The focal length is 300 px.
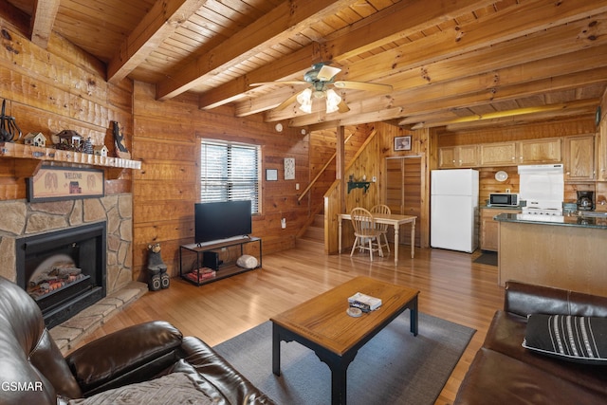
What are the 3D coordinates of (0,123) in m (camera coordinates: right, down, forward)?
(-2.10, -0.54, 2.07)

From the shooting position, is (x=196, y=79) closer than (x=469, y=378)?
No

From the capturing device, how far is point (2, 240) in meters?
2.14

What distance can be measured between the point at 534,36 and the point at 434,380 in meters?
2.87

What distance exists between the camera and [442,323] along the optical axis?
278cm

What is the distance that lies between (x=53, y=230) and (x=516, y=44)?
435 centimetres

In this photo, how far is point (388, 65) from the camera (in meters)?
2.79

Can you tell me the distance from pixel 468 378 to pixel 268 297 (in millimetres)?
2423

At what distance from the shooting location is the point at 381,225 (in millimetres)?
6344

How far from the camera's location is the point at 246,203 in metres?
4.65

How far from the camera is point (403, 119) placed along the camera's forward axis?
5473 millimetres

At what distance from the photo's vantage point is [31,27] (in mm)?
2207

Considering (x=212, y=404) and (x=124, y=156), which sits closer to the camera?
(x=212, y=404)

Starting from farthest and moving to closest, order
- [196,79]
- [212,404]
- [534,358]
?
[196,79]
[534,358]
[212,404]

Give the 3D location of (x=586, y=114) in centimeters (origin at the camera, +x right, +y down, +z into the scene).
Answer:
(460, -143, 486)

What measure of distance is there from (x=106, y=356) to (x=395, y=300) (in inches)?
74.9

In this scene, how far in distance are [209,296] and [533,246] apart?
3.83 meters

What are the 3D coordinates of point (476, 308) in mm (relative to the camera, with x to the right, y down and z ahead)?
(1815, 1114, 3137)

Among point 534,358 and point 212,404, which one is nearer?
point 212,404

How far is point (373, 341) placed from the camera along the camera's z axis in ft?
8.14

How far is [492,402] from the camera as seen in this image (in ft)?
3.96

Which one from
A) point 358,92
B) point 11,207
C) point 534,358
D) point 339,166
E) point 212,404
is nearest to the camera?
point 212,404

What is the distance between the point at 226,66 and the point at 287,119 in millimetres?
3043
